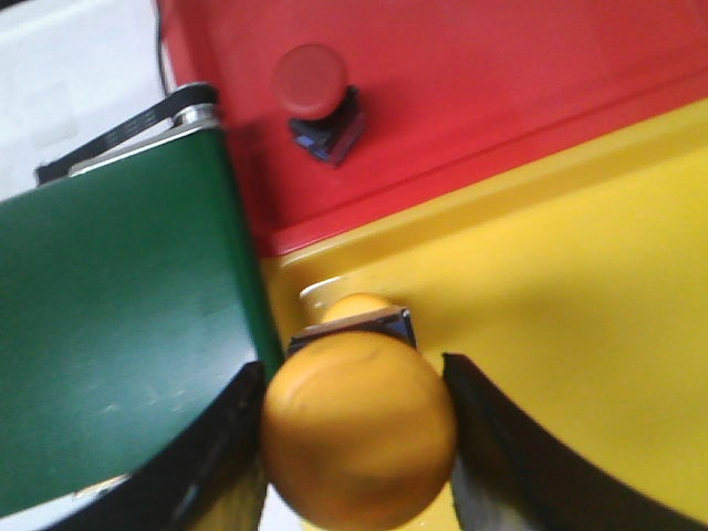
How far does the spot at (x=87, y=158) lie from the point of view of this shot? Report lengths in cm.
Roughly 29.8 centimetres.
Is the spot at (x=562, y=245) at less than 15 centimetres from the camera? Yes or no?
No.
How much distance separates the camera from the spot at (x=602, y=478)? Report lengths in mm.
Roughly 70 millimetres.
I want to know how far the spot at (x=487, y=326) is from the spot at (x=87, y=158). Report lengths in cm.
Roughly 24.1 centimetres.
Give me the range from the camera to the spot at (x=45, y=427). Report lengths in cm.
Roughly 26.5 centimetres.
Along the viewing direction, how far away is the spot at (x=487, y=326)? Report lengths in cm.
Roughly 31.6 centimetres.
